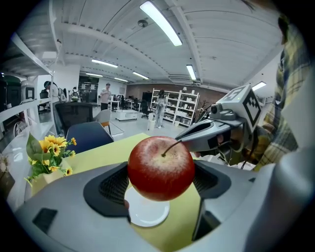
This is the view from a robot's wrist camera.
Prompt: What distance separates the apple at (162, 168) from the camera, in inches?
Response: 2.1

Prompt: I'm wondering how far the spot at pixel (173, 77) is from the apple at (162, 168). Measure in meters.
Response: 4.783

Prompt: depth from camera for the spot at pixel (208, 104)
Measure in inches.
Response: 139.9

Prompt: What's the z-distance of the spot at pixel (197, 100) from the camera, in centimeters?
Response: 362.7

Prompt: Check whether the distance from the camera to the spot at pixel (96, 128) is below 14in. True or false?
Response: false

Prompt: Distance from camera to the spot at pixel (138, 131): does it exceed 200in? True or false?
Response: false

